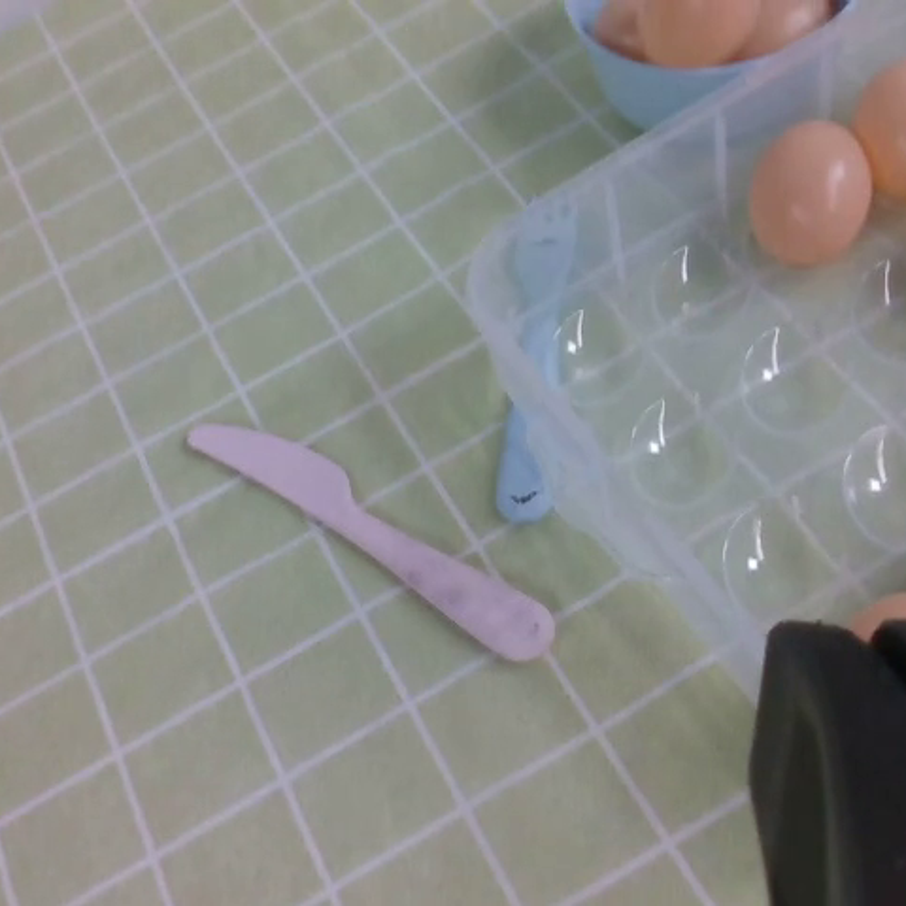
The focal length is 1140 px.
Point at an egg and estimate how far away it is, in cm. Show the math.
Position in the image: (808, 193)
Endpoints: (810, 121), (810, 265)
Apparent size = 265 - 121 = 144 px
True size ≈ 5.1 cm
Distance = focal length * true size / apparent size = 1140 * 5.1 / 144 = 40.4 cm
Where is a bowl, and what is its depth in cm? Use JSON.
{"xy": [644, 93], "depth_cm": 46.9}
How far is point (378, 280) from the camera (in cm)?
49.3
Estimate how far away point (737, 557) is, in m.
0.384
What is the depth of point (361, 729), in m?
0.386
